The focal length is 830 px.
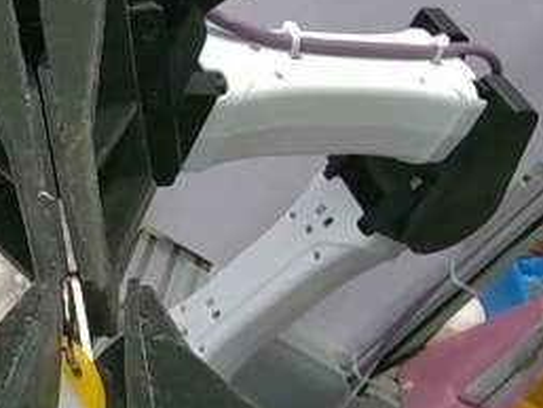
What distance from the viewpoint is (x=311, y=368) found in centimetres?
95.4

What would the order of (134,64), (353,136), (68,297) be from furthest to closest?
(353,136), (134,64), (68,297)

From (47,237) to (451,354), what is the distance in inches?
34.25

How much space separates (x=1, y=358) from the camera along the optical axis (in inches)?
4.01

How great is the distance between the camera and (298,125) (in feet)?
1.395

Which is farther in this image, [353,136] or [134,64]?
[353,136]

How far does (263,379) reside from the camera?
89.4cm

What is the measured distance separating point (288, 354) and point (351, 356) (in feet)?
0.263

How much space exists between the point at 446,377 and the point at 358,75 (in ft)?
2.004

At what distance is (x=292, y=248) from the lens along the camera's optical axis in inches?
22.77

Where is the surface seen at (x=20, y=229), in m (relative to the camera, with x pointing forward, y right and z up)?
(0.201, -0.063, -0.006)

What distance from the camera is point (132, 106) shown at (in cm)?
21.7

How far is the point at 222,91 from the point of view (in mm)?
366

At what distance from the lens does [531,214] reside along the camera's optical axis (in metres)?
0.846

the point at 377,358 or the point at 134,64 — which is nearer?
the point at 134,64

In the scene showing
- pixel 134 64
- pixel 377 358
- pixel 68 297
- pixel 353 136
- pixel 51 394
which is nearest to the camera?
pixel 51 394

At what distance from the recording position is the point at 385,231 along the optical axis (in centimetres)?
53.9

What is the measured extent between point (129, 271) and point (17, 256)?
0.691 m

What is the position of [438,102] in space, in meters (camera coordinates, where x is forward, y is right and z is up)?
(0.458, 0.086, 0.054)

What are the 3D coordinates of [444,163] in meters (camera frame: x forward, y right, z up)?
(0.501, 0.097, 0.023)

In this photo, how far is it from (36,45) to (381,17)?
2.036ft

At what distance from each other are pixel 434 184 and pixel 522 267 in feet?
2.560

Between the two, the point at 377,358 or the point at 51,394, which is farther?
the point at 377,358
